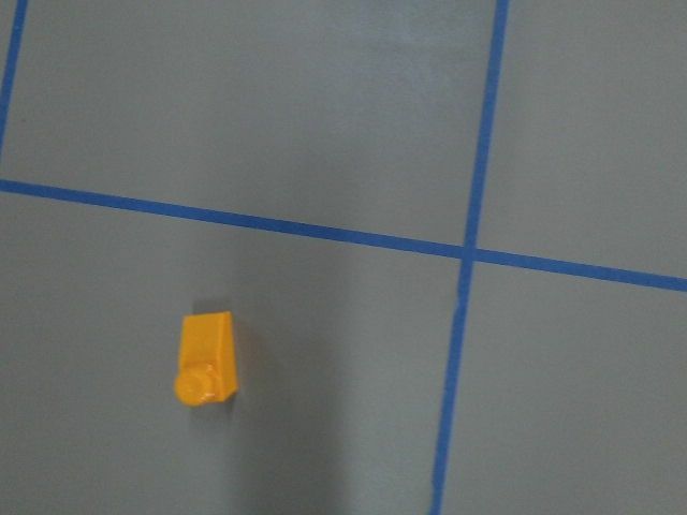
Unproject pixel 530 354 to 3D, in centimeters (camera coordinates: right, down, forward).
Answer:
(14.3, 7.6, 38.3)

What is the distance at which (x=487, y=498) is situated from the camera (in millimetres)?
381

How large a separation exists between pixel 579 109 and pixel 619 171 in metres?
0.06

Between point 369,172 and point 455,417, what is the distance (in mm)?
204

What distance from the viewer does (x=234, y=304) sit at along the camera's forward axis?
0.40 m

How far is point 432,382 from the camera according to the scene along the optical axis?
0.39 meters

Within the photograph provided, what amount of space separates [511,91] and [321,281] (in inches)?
8.33

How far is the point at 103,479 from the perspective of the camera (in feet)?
1.32

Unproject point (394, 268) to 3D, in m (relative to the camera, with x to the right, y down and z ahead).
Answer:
(0.039, 0.010, 0.392)

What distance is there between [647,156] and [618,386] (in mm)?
179

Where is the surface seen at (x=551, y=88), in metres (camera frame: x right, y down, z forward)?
(0.161, -0.131, 0.388)

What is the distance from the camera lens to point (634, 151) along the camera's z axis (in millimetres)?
383

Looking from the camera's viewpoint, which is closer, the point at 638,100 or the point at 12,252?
the point at 638,100

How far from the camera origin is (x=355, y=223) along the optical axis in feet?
1.30

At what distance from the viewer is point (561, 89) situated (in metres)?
0.39

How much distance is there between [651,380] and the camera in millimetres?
377

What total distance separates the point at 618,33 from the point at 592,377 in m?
0.27

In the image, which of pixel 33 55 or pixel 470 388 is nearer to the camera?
pixel 470 388

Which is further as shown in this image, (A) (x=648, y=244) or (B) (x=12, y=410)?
(B) (x=12, y=410)

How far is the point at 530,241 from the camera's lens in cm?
38.6

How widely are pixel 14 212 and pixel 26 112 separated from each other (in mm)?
86
